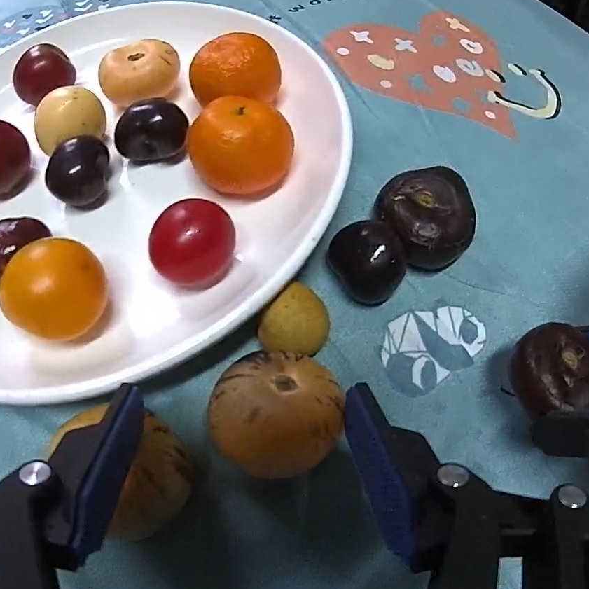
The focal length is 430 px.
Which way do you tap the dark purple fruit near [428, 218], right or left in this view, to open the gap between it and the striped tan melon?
right

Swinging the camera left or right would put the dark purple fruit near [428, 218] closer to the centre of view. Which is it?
right

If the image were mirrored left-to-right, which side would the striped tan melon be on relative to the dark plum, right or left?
right

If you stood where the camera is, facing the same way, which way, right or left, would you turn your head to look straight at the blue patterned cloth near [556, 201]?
right

